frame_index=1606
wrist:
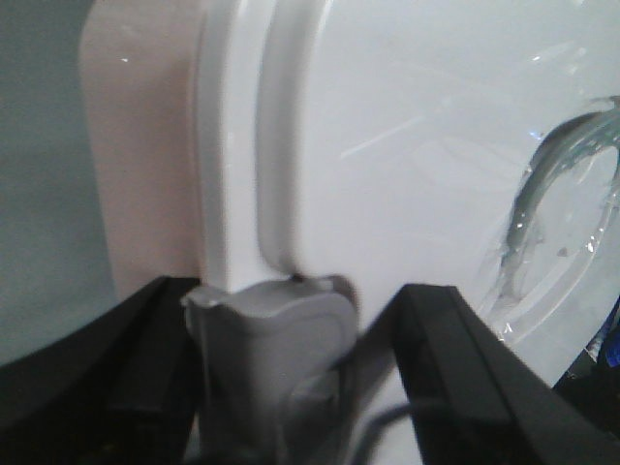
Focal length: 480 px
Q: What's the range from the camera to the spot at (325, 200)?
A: 9.0 cm
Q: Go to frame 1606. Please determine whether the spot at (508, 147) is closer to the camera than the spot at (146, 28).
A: no
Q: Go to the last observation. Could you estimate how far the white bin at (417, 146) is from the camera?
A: 10.6 cm
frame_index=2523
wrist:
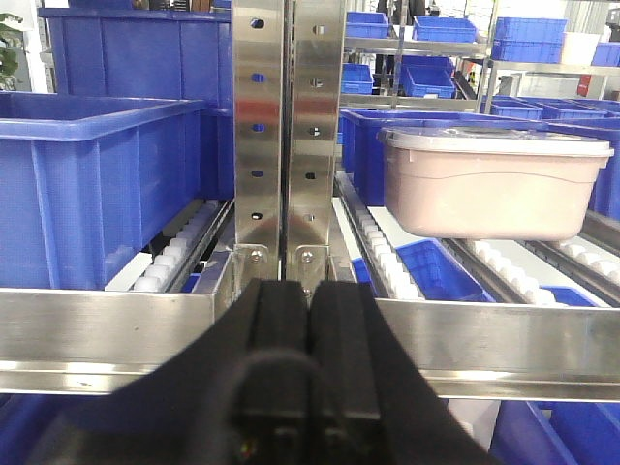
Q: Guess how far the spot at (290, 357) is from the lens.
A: 8.5 cm
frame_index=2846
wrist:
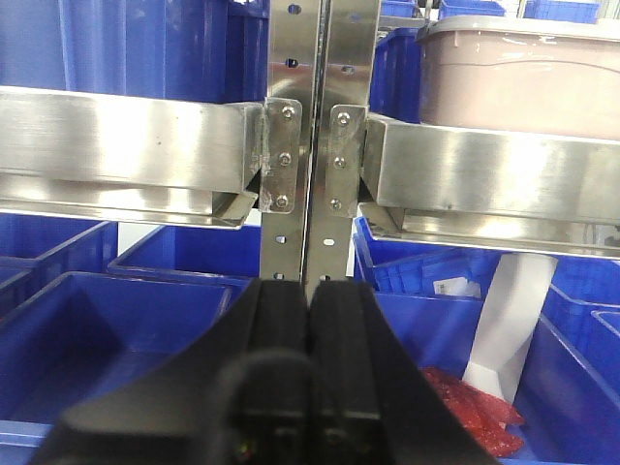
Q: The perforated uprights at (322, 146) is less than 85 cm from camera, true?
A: yes
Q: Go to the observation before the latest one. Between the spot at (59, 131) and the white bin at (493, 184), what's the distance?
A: 53.6 cm
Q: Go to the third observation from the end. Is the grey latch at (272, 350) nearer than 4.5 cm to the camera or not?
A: no
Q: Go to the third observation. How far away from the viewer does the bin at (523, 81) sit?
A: 62.3 cm
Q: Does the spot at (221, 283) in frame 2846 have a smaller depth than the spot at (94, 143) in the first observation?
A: no
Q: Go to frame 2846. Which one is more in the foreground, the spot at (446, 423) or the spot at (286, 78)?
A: the spot at (446, 423)
